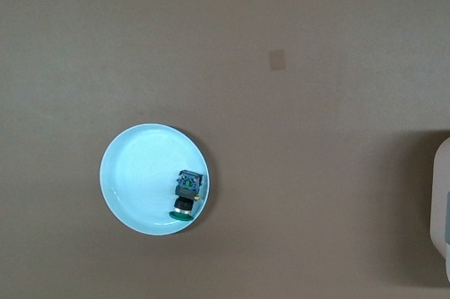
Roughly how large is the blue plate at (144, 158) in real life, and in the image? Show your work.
Real size ≈ 18.4 cm
Edge pixels: (104, 154), (204, 204)
Size in pixels = √((204 - 104)² + (204 - 154)²) = 112 px
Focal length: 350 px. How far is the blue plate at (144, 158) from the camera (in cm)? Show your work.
Depth = focal length × real size / size in pixels = 350 × 18.4 / 112 = 57.5 cm
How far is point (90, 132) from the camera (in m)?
0.578
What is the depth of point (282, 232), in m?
0.574
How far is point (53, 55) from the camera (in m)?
0.562
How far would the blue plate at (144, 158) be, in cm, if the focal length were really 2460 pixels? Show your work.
Depth = focal length × real size / size in pixels = 2460 × 18.4 / 112 = 404.1 cm
